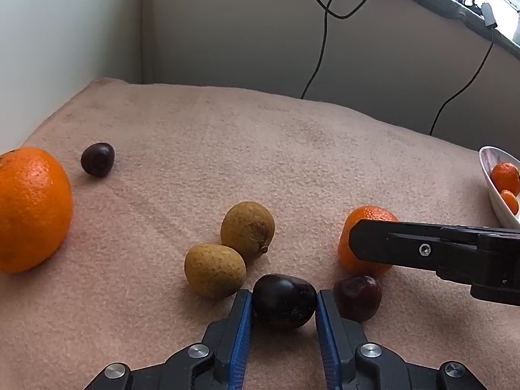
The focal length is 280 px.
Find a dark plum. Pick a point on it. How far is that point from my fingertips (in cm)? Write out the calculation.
Where the fingertips would meet: at (284, 299), depth ≈ 13.1 cm
Dark plum: at (283, 302), depth ≈ 10.9 cm
Ahead = object depth − fingertip depth = 10.9 − 13.1 = -2.2 cm
Right of the fingertips ≈ 0.0 cm
Down from the fingertips ≈ -0.5 cm
Straight-line distance = √(ahead² + right² + down²) = √((-2.2)² + 0.0² + (-0.5)²) = 2.3 cm
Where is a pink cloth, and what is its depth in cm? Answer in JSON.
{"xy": [119, 310], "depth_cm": 10.9}
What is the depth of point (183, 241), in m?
0.141
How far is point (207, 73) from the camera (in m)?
0.371
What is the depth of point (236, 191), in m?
0.172
